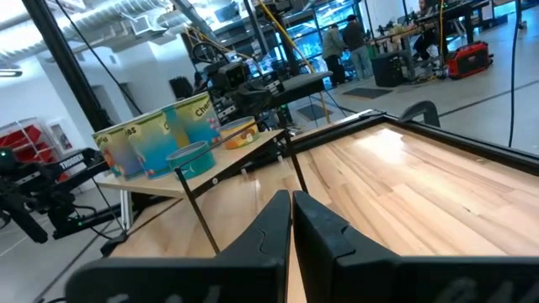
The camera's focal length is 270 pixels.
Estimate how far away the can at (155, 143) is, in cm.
41.5
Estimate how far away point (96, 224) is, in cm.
79.0
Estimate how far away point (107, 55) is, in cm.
514.9
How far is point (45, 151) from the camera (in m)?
4.738
